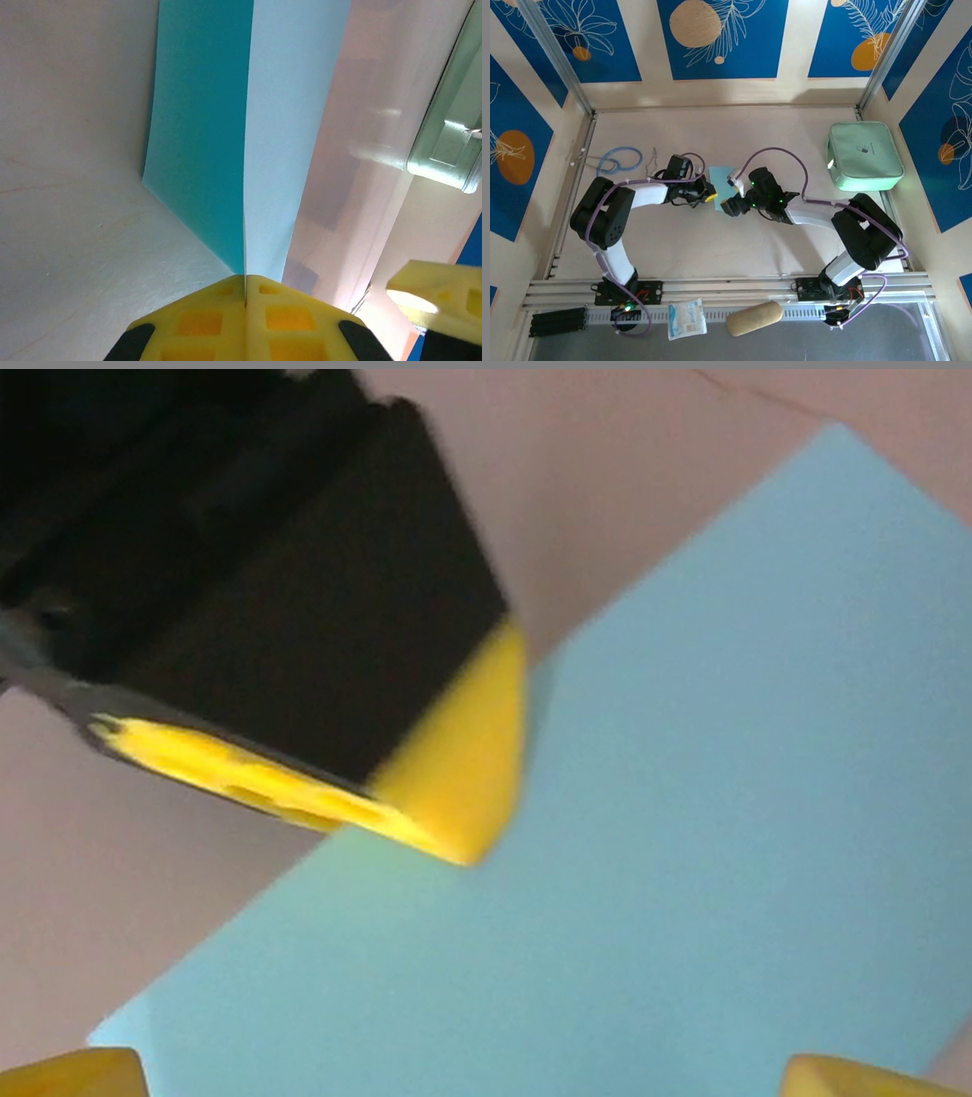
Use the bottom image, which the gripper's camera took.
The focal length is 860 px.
Question: Are the gripper fingertips closer than 40 mm to the paper at [695, 964]? Return a boolean.
Answer: false

